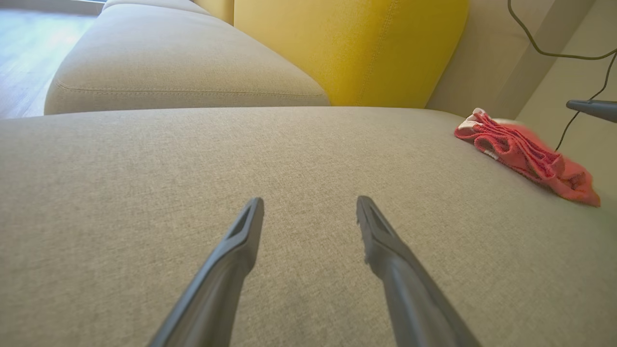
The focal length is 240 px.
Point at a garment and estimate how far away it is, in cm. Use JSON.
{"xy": [525, 154], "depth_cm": 29.4}
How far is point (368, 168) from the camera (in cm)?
22.4
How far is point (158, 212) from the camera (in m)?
0.137
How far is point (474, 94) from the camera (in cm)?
63.8
